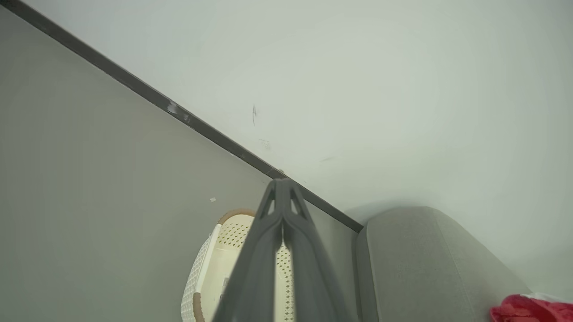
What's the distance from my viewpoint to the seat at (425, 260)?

55 cm

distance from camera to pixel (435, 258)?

54 cm

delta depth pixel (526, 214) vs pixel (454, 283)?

20 cm

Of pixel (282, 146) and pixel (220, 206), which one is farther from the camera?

pixel (282, 146)

